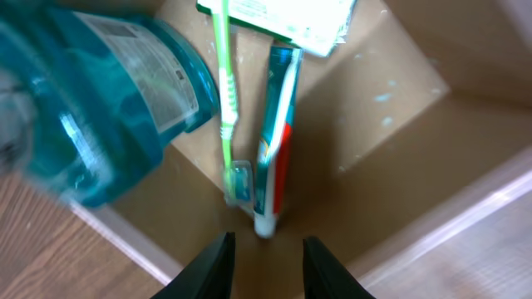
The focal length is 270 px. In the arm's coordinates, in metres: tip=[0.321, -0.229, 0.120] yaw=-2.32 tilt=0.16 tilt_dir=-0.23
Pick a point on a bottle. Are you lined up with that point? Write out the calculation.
Bottle: at (108, 87)
Spot straight below the gripper: (277, 155)
Offset right in the image ≈ -0.055 m
Offset up in the image ≈ 0.053 m
Image right, in the arm's axes = (cos(yaw), sin(yaw)) = (cos(-2.32), sin(-2.32)) = (-0.681, -0.732)
Image up, in the arm's axes = (-sin(yaw), cos(yaw)) = (0.732, -0.681)
Move = offset right · image right + offset up · image up = -0.055 · (-0.681, -0.732) + 0.053 · (0.732, -0.681) = (0.076, 0.004) m
New position = tip + move = (0.321, -0.229) + (0.076, 0.004) = (0.397, -0.225) m
Length of the move = √(0.076² + 0.004²) = 0.076 m
Lined up (within 0.02 m)? 0.076 ≥ 0.02, so no
